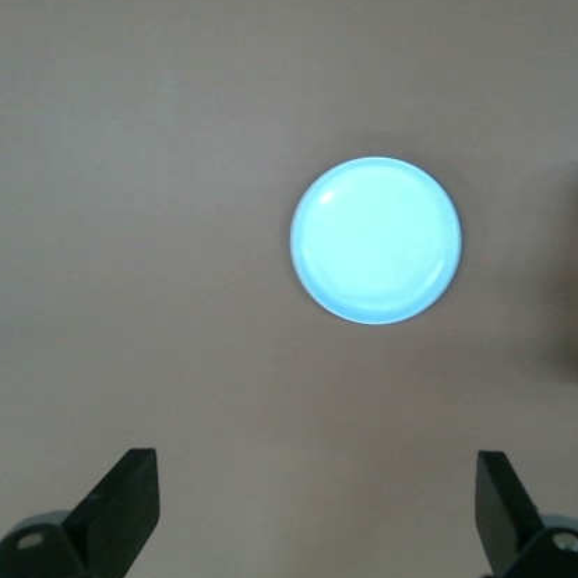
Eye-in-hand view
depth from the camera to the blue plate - 60.9 centimeters
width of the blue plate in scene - 18.9 centimeters
